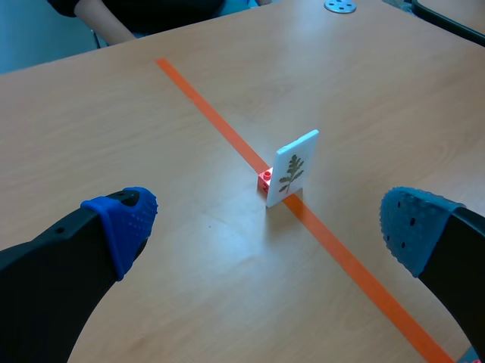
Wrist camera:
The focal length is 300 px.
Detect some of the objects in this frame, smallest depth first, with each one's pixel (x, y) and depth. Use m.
1. orange tape strip: [372, 287]; 0.300 m
2. white card with leaf: [291, 166]; 0.322 m
3. red toy brick: [264, 181]; 0.358 m

